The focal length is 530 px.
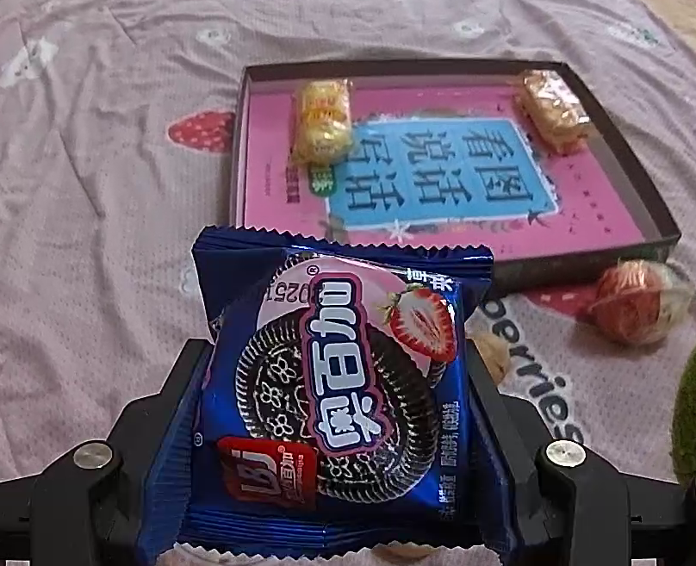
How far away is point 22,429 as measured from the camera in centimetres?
24.6

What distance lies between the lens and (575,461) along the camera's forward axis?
7.9 cm

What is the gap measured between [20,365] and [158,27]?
1.345 ft

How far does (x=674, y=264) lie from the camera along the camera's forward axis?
1.104 feet

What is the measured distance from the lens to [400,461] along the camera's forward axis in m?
0.10

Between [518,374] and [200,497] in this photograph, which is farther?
[518,374]

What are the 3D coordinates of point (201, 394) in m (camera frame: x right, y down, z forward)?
(-0.029, 0.023, 0.101)

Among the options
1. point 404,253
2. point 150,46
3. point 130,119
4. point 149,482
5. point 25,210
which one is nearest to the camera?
point 149,482

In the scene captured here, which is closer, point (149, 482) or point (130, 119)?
point (149, 482)

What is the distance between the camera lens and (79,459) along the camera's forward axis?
3.04 inches

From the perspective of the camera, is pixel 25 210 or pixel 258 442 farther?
pixel 25 210

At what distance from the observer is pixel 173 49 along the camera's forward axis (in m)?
0.48

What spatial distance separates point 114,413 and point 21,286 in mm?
120

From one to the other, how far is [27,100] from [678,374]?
0.59 meters

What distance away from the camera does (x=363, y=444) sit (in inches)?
3.81

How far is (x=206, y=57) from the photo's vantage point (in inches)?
18.72

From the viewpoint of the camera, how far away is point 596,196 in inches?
14.84

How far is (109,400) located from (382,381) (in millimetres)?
217

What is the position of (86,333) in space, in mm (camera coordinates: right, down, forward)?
(-154, 34, 290)

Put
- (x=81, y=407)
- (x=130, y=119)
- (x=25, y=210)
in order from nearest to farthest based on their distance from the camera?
(x=81, y=407) < (x=25, y=210) < (x=130, y=119)

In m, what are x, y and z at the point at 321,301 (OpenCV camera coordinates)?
(-0.005, 0.004, 0.107)

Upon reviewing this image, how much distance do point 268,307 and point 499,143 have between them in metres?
0.36

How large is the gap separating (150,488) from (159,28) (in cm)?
55.8
